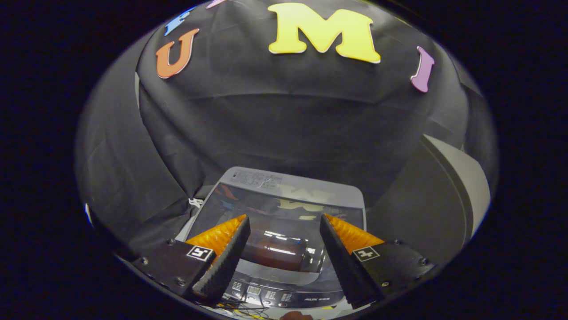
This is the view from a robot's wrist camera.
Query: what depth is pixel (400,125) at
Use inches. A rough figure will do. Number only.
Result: 11
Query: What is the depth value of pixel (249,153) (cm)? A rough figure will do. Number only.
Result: 41
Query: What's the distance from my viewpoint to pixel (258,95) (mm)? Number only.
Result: 279
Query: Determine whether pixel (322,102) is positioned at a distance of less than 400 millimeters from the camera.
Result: yep
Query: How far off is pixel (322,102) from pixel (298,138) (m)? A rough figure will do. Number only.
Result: 0.12
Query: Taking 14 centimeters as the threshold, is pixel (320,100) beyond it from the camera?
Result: yep
